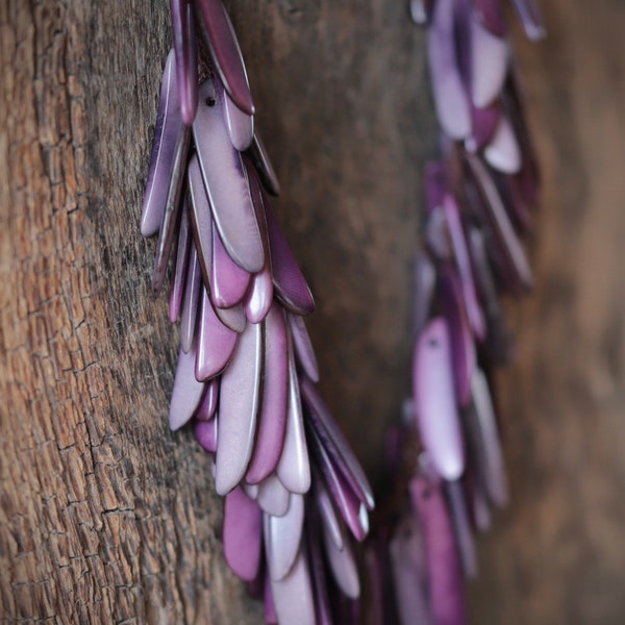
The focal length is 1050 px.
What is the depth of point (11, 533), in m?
0.21
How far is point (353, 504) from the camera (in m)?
0.23
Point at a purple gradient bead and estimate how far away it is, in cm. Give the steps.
Pixel: (238, 409)
Edges: (225, 493), (252, 324)
Size in pixels = sqrt((252 - 225)**2 + (493 - 324)**2) = 171 px
True size ~ 3.5 cm
Distance from the camera = focal length * true size / size in pixels = 1050 * 3.5 / 171 = 21.5 cm
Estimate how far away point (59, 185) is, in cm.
21.2
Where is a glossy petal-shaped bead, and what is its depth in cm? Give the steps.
Pixel: (226, 184)
Edges: (201, 84), (251, 272)
Size in pixels = sqrt((251 - 201)**2 + (272 - 84)**2) = 195 px
True size ~ 3.8 cm
Distance from the camera = focal length * true size / size in pixels = 1050 * 3.8 / 195 = 20.5 cm
